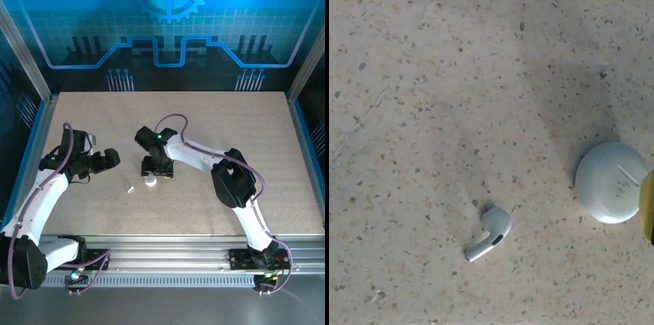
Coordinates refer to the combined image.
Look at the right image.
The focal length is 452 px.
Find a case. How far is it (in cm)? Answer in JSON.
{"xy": [613, 182], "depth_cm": 26.6}
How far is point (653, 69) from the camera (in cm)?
30.6
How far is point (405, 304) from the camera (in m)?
0.238
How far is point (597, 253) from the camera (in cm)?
28.8
